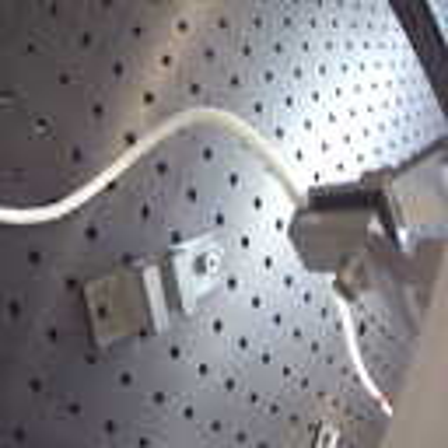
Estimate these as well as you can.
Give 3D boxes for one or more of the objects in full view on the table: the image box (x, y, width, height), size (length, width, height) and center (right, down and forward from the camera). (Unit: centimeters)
gray metal bracket: [84, 234, 140, 112], [9.2, 3.1, 2.8], [-3.2, 2.7, 21.1] cm

